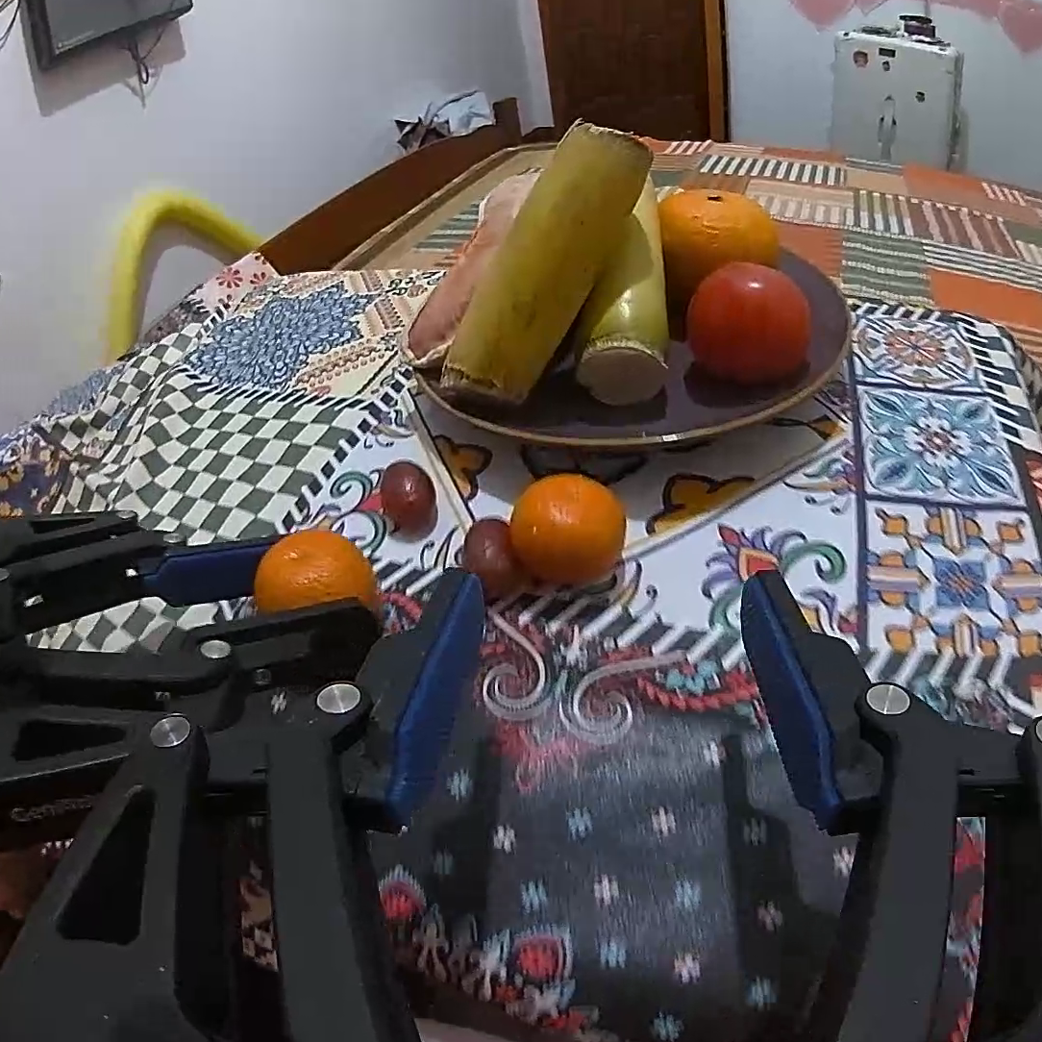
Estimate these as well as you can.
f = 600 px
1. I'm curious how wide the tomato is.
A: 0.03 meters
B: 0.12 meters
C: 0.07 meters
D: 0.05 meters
D
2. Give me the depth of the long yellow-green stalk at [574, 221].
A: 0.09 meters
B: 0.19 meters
B
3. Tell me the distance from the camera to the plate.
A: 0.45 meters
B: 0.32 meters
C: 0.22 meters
C
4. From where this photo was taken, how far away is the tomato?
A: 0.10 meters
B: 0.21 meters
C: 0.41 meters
B
